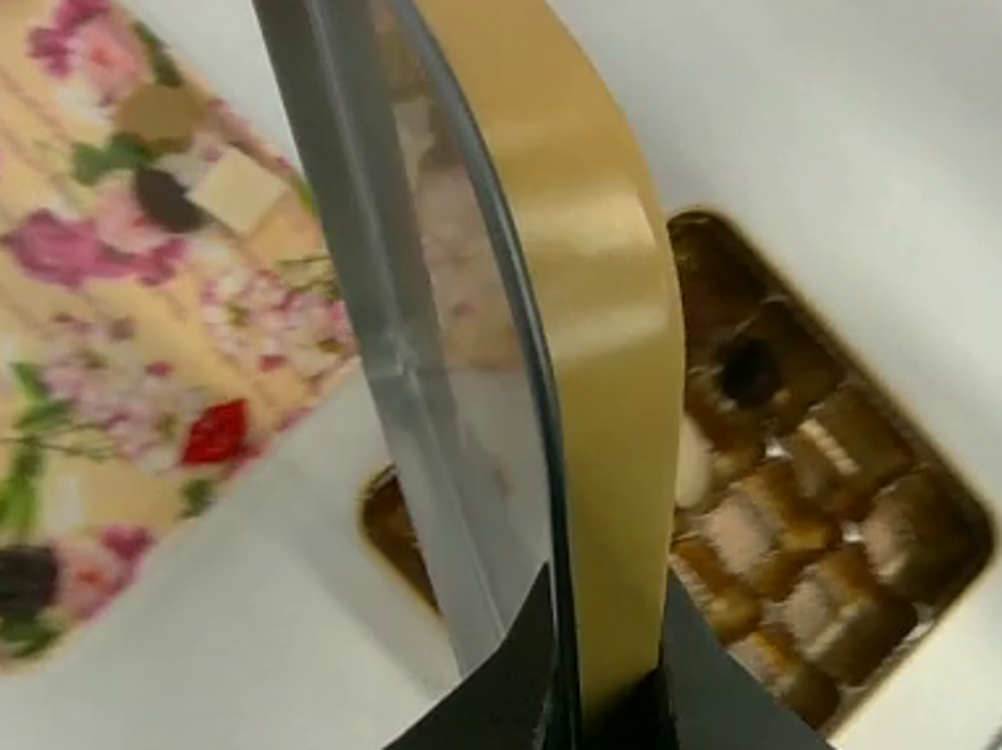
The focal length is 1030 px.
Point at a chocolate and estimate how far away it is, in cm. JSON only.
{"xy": [158, 190], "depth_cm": 40.5}
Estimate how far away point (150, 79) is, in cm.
41.1
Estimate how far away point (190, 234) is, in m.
0.405
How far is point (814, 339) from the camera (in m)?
0.398
